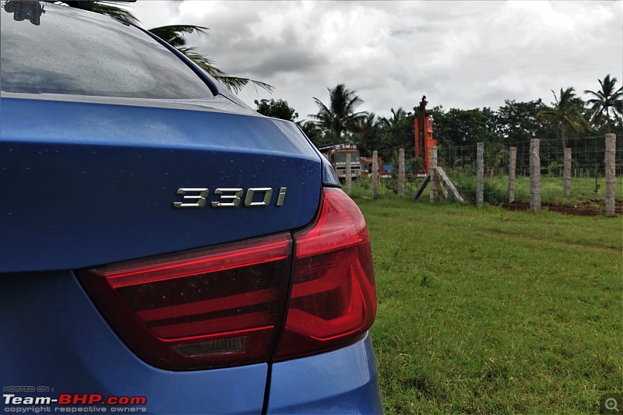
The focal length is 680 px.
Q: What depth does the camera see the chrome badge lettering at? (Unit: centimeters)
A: 90.1
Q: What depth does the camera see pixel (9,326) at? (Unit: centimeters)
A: 87.7
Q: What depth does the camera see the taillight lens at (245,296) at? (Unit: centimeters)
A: 90.4
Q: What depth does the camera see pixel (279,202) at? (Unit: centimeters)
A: 91.3
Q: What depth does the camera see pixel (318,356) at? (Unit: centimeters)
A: 91.9
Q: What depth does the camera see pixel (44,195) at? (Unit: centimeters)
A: 87.7
